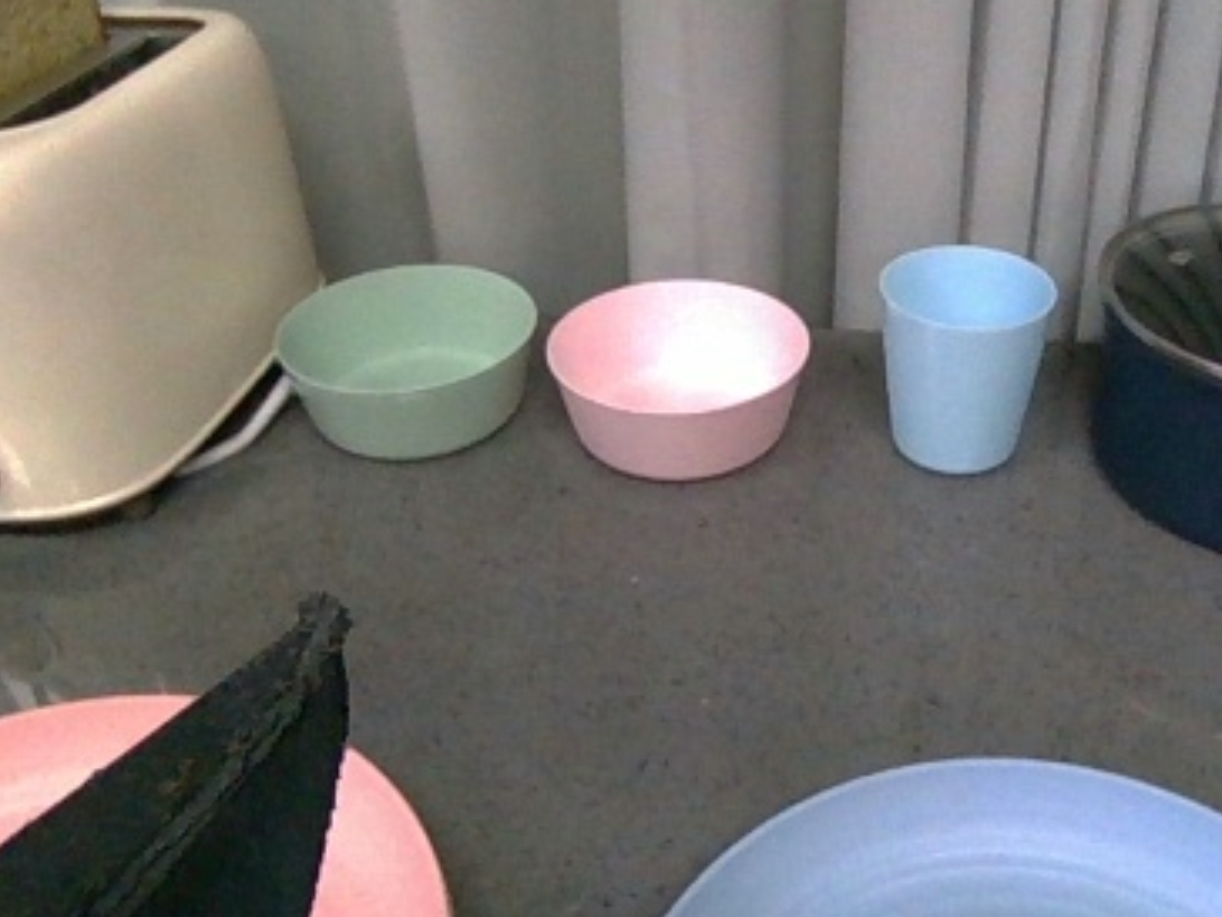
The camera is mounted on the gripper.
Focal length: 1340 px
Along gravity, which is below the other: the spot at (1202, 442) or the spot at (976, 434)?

The spot at (976, 434)

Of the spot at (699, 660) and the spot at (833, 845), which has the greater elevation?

The spot at (833, 845)

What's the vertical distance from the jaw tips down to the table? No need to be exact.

Approximately 275 millimetres

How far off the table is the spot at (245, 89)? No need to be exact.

Approximately 137 millimetres

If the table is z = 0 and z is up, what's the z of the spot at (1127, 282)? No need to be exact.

Approximately 87 millimetres

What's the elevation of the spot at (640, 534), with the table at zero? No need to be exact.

Approximately 0 millimetres

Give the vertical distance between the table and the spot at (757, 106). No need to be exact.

Approximately 120 millimetres

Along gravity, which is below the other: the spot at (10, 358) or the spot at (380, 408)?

The spot at (380, 408)

